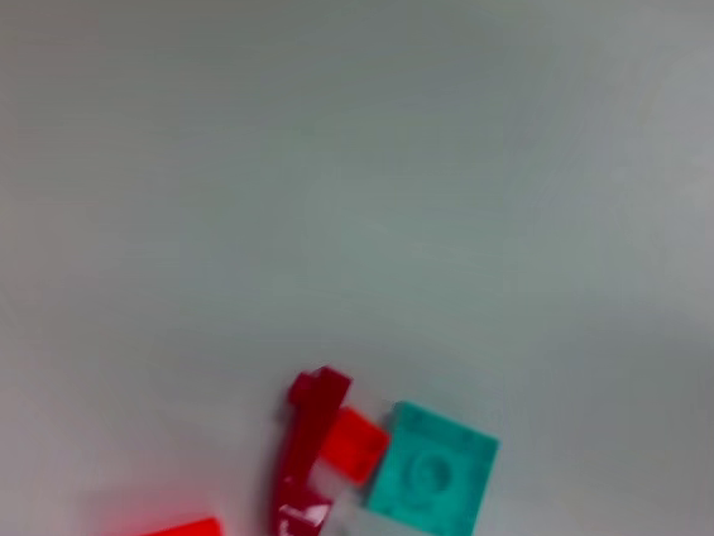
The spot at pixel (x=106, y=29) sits 236 mm from the camera.
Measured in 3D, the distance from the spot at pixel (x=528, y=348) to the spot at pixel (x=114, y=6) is 168 mm.
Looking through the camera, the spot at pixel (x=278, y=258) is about 234 mm away.
